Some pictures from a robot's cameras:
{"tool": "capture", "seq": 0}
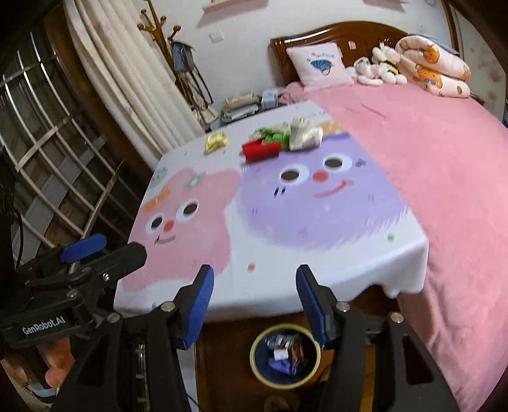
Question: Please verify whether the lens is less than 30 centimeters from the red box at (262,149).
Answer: no

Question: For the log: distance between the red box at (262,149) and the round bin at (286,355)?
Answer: 70.2 centimeters

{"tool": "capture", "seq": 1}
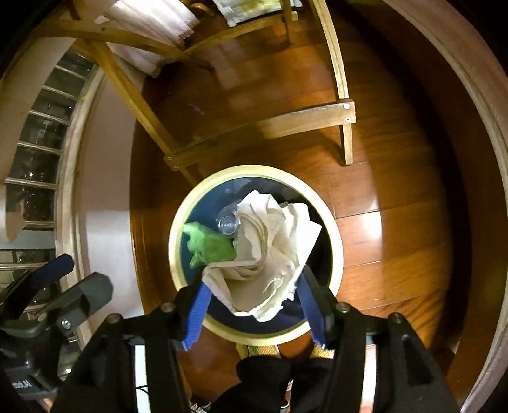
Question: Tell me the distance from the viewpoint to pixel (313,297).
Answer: 9.0 centimeters

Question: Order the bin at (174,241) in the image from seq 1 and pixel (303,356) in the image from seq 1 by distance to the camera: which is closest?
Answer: the bin at (174,241) in the image from seq 1

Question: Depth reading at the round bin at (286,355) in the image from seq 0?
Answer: 59.2 centimeters

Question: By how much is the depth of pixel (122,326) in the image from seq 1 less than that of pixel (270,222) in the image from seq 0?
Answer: 28.7 centimeters

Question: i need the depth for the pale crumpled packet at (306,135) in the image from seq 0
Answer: 42.1 centimeters

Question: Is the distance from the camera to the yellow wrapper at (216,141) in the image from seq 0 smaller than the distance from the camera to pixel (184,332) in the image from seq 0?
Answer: no

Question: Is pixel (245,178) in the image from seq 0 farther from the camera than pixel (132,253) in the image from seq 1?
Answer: no

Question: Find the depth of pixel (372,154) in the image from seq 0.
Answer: 54.3 centimeters

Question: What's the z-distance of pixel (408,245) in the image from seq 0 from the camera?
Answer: 23.3 centimeters

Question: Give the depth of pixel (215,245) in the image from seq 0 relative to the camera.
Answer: 36.2 centimeters

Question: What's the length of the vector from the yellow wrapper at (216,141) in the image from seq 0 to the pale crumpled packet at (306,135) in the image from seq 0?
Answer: 28.1 centimeters

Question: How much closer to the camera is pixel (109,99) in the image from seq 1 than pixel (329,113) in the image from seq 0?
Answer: 31.3 centimeters

